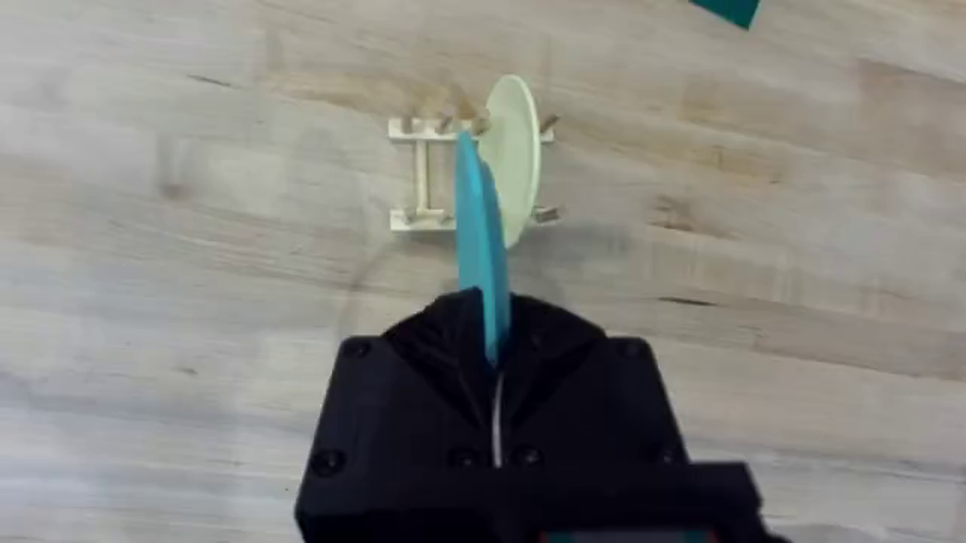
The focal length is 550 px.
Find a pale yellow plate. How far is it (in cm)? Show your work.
Position in the image: (510, 138)
Endpoints: (505, 76), (515, 243)
Size in pixels = √((515 − 505)² + (243 − 76)²) = 167 px
Actual size ≈ 11.0 cm
Distance = focal length × actual size ÷ size in pixels = 550 × 11.0 ÷ 167 = 36.2 cm
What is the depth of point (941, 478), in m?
0.50
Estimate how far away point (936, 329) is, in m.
0.50
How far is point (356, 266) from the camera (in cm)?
41.7
